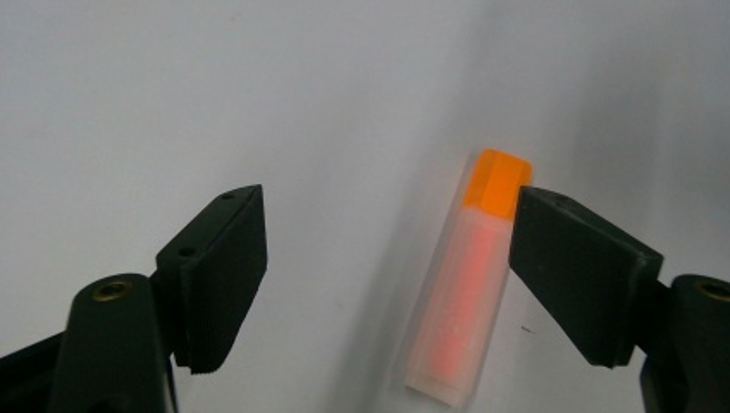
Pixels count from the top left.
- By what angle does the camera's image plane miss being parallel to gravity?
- 66°
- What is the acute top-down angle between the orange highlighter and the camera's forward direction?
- 18°
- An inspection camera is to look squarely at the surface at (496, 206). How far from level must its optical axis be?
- 86°
